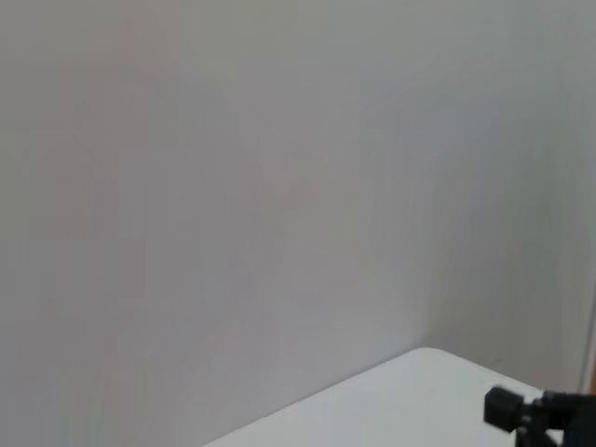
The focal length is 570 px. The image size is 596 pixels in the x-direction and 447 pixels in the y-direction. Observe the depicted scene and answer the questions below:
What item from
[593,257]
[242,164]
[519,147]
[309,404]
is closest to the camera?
[242,164]

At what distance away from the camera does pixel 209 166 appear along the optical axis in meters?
0.447

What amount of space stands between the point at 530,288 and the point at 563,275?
0.378 feet

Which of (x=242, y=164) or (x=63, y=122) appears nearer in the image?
(x=63, y=122)

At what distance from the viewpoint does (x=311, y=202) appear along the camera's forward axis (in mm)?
532

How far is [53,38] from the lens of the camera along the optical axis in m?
0.347

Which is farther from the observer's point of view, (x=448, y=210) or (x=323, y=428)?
(x=448, y=210)

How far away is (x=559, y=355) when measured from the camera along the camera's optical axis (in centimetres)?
100.4

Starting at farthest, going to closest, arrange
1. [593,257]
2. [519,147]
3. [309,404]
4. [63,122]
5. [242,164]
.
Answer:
[593,257] → [519,147] → [309,404] → [242,164] → [63,122]

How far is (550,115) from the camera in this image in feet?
2.679

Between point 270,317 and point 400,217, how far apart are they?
199 mm

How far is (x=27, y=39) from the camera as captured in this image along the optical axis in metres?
0.339

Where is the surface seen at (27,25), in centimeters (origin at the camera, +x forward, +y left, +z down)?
(33.8, 15.6, -11.9)

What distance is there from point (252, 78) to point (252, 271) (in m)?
0.164

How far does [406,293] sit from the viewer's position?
2.186 feet

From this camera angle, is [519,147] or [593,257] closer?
[519,147]

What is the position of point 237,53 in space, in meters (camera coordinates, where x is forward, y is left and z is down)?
(0.442, 0.042, -0.134)

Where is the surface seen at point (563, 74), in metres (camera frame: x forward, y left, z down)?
(0.818, -0.388, -0.216)

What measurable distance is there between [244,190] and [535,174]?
523 mm

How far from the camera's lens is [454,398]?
605 millimetres

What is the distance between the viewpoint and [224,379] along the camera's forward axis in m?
0.503

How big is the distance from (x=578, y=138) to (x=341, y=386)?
573 mm

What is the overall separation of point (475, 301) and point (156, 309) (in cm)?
48.9
